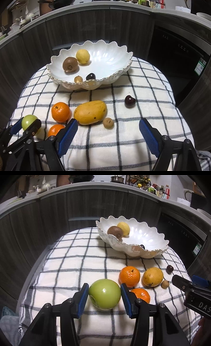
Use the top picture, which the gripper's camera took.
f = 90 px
<question>What's the distance to the spot at column 134, row 57 from the camera position in centimeters? Roughly is fine. Digits only.</question>
<answer>39</answer>
<question>Please compute the straight-line distance between the spot at column 104, row 143 and the mango seen at column 90, row 112. Answer in centimeters. Roughly is fine. Digits only.</question>
<answer>7</answer>
<question>The spot at column 104, row 143 — depth in centimeters? Roughly is fine. Digits only.</question>
<answer>15</answer>
<question>Checking: how far is the spot at column 97, row 111 from my camera right now in centimeters? Roughly is fine. Digits only.</question>
<answer>17</answer>
